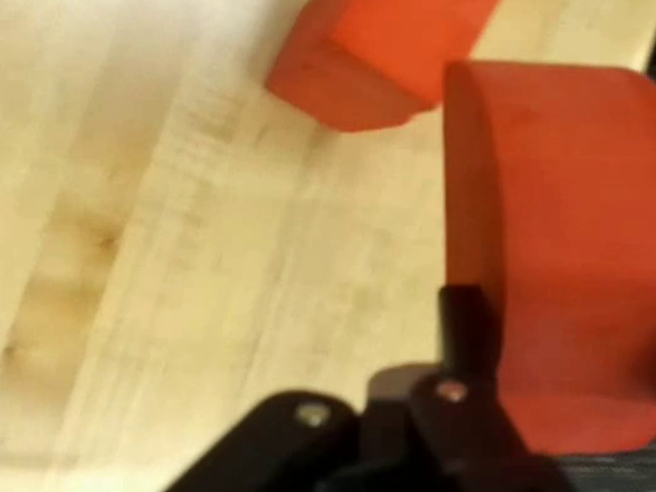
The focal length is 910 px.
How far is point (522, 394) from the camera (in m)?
0.16
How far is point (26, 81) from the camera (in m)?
0.32
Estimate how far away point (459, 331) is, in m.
0.15
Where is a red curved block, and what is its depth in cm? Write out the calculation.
Pixel: (573, 196)
Edges: (572, 68), (579, 453)
Span in pixels = √((579 - 572)² + (453 - 68)²) = 385 px
Actual span ≈ 7.3 cm
Depth = focal length × actual span / span in pixels = 910 × 7.3 / 385 = 17.3 cm
